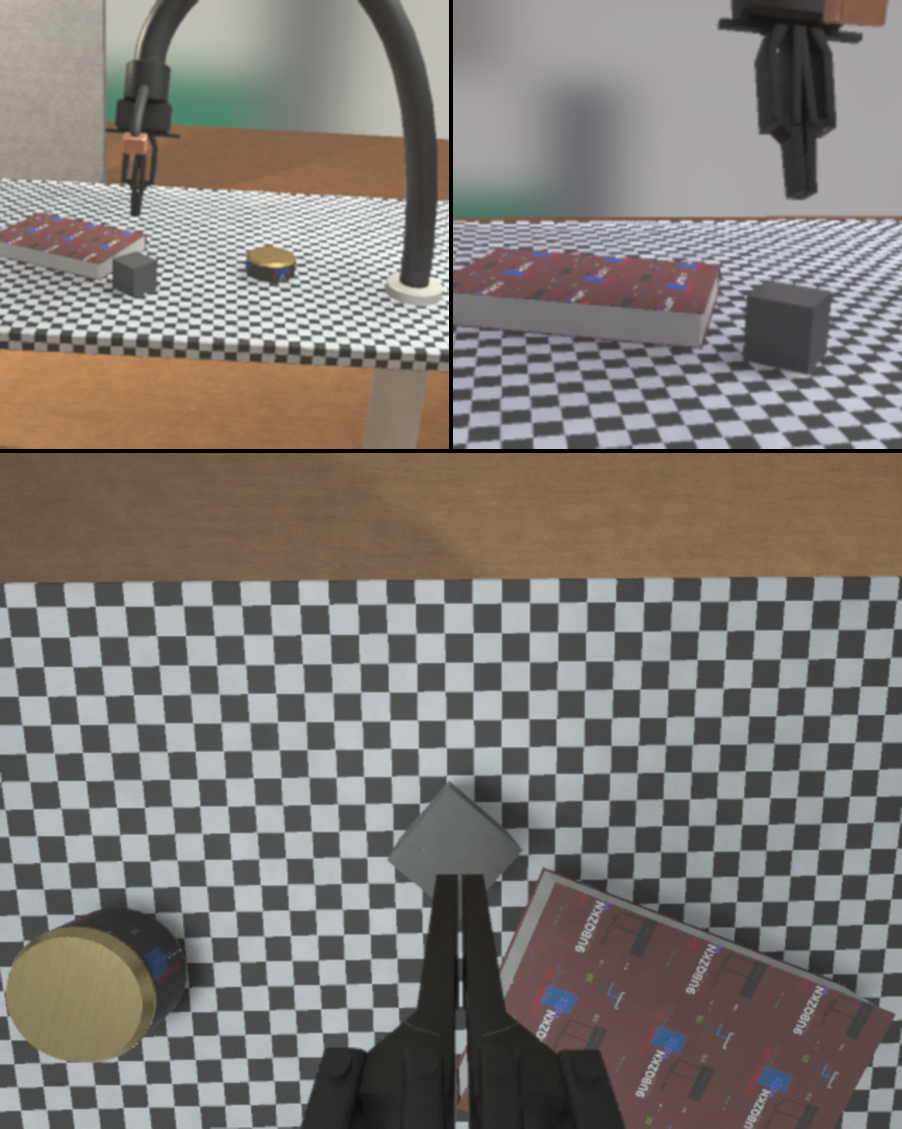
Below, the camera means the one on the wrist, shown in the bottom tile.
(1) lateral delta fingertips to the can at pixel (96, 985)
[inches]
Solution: 8.1 in to the left, approximately.
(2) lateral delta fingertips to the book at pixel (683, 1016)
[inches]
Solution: 5.4 in to the right, approximately.
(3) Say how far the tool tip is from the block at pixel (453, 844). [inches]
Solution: I estimate 2.9 in.
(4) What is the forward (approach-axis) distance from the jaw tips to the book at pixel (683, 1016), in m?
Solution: 0.049 m.
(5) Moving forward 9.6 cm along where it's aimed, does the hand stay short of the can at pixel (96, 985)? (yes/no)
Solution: no
